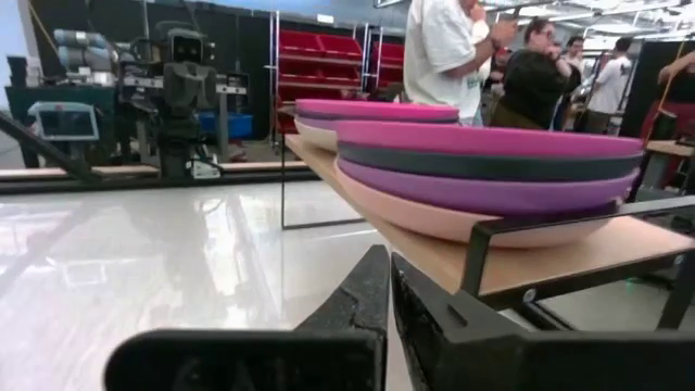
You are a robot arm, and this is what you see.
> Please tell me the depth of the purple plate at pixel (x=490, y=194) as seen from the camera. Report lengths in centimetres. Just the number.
18.2
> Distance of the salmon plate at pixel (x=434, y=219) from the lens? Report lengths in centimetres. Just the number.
19.6
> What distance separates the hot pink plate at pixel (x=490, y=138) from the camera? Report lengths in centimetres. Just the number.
17.8
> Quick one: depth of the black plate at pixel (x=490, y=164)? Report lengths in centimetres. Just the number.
17.7
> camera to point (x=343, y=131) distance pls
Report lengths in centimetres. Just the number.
23.2
